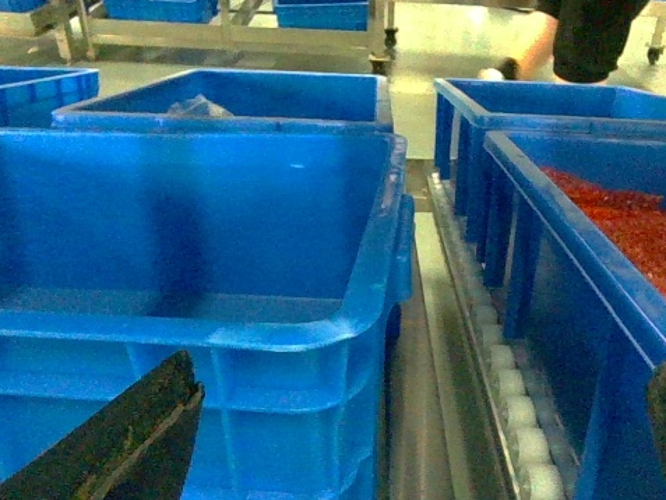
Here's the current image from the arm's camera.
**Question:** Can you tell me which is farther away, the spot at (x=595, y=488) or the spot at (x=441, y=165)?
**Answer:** The spot at (x=441, y=165) is further away.

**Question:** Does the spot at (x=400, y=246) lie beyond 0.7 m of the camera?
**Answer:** No

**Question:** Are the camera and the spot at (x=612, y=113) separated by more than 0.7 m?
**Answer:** Yes

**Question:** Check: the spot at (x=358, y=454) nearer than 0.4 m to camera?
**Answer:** Yes

